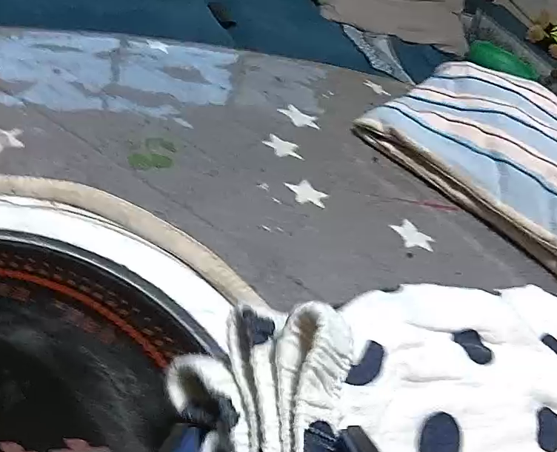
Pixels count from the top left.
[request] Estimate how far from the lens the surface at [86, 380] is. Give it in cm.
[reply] 19.4
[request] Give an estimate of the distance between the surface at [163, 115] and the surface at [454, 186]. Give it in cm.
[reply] 21.5
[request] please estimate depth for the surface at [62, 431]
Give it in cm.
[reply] 17.5
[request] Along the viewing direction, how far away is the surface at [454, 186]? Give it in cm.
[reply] 39.6
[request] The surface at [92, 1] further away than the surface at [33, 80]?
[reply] Yes
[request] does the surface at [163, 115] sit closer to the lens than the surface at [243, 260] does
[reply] No
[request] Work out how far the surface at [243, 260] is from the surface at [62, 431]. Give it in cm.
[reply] 12.6
